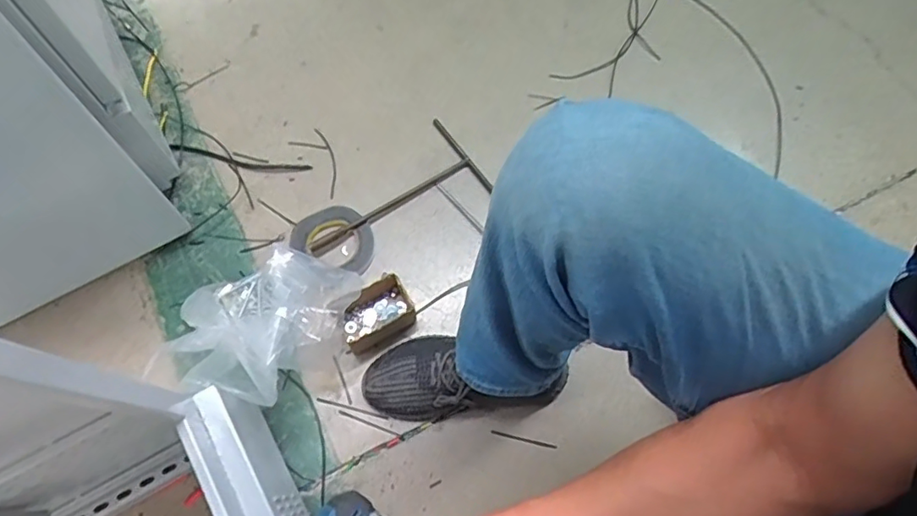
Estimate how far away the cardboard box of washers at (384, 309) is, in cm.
80.3
